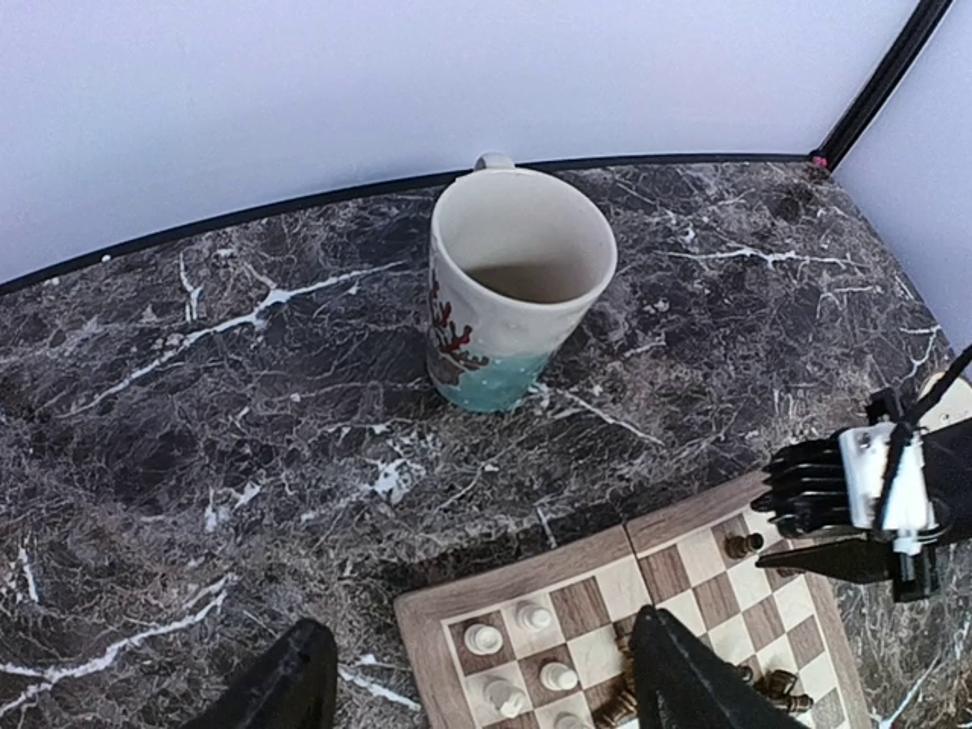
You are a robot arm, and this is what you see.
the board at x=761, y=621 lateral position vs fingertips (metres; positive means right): 0.185
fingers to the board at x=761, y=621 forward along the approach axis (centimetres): 12.4
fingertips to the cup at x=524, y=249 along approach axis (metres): 0.240
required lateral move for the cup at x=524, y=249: right
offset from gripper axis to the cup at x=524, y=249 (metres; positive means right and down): (0.026, -0.027)
